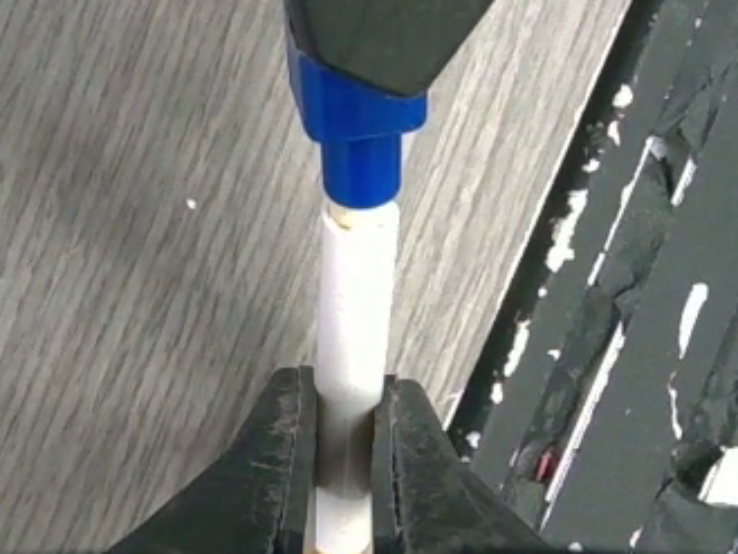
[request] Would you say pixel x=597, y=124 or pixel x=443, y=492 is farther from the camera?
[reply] pixel x=597, y=124
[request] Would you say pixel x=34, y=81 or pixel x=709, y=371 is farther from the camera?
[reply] pixel x=709, y=371
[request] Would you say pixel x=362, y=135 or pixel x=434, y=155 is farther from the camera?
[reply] pixel x=434, y=155
